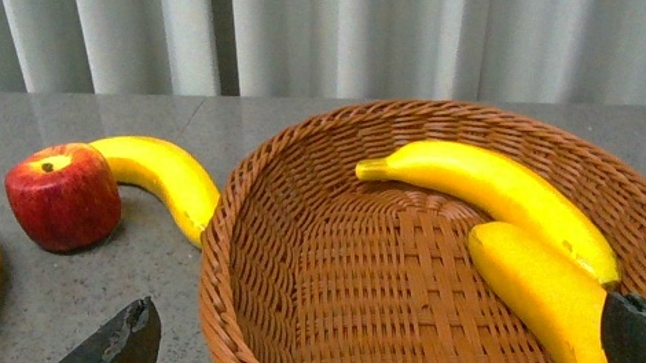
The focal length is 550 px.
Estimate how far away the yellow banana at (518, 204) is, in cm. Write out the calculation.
Real size: about 16.0 cm
Endpoints: (395, 151), (608, 244)
Size in pixels = sqrt((608 - 395)^2 + (244 - 151)^2) = 232 px
Depth = focal length * real size / size in pixels = 550 * 16.0 / 232 = 37.9 cm
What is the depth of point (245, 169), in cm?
34.5
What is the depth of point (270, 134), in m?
0.55
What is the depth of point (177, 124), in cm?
56.8
